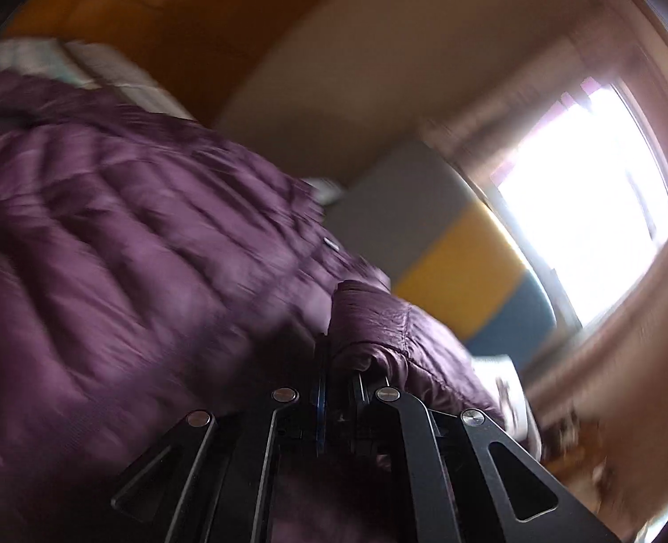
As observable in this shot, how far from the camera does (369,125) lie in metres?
1.235

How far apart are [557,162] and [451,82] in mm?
732

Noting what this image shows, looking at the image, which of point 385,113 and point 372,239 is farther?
point 385,113

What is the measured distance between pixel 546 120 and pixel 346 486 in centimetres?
142.6

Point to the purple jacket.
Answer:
(370,324)

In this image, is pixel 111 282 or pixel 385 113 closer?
pixel 111 282

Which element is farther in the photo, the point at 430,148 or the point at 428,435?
the point at 430,148

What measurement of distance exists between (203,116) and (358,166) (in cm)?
96.1

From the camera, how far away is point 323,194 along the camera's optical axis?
2.372ft

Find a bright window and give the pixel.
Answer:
(592, 200)

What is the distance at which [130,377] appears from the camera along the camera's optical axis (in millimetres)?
83

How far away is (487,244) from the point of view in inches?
38.98

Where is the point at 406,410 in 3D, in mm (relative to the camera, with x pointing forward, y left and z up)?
(72, -21, -41)

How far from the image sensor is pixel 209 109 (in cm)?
127.4

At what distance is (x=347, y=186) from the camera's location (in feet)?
3.509

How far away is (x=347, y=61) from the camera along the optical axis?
116.8 centimetres

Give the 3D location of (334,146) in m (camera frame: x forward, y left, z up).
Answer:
(1.306, 0.001, 0.639)

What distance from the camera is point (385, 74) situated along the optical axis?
1.136 meters

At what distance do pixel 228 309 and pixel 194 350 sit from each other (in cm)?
3.7
